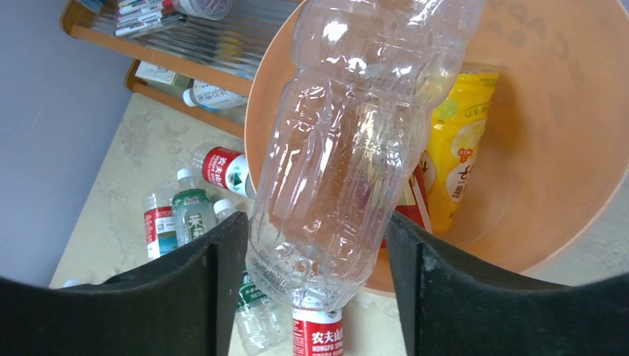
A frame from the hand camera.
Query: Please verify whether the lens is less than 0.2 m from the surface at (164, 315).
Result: yes
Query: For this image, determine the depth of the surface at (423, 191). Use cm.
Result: Close to 30.5 cm.
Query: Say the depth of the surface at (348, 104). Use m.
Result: The camera is 0.129 m from the surface at (348, 104).
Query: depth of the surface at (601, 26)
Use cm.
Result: Roughly 17.3 cm.
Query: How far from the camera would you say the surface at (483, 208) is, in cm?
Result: Roughly 38.2 cm.
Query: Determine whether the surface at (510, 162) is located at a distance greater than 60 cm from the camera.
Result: no
